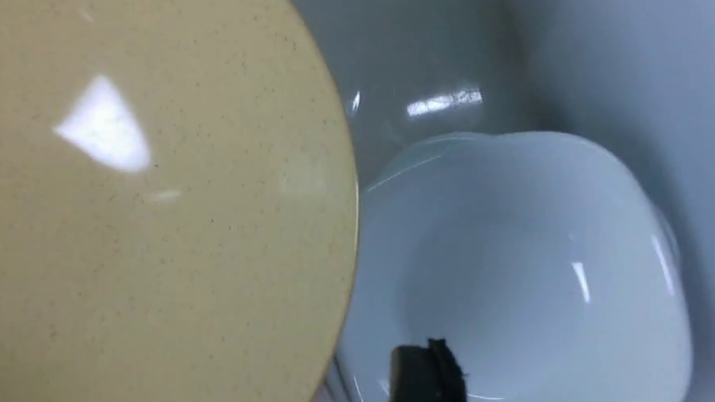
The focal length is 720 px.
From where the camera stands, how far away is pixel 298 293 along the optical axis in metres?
0.213

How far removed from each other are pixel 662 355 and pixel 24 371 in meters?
0.224

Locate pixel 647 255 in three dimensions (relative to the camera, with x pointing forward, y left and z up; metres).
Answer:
(0.271, -0.106, -0.020)

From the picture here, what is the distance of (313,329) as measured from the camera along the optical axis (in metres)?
0.205

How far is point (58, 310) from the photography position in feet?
0.816

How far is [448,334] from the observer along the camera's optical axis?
0.290 metres

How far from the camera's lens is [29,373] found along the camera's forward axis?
0.238 meters

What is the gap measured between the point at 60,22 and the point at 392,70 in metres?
0.179

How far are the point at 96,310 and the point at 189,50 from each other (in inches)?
3.77

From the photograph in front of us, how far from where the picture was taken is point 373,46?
374 millimetres

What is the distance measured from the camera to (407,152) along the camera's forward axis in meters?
0.286

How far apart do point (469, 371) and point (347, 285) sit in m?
0.107

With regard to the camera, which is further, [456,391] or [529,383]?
[529,383]

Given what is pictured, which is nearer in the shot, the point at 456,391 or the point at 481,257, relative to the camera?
the point at 456,391

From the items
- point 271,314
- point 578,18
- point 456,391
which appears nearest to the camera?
point 456,391

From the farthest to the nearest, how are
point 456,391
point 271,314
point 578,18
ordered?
point 578,18, point 271,314, point 456,391

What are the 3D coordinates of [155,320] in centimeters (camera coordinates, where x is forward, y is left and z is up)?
(24.1, 6.8, -4.0)

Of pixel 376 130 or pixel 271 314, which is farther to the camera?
pixel 376 130

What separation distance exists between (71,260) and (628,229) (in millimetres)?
202

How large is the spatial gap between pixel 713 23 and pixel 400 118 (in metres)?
0.157

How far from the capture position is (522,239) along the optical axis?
0.941 feet

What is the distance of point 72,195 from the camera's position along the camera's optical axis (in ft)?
0.840

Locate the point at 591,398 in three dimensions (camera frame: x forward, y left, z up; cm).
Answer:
(27.3, -8.7, -7.4)
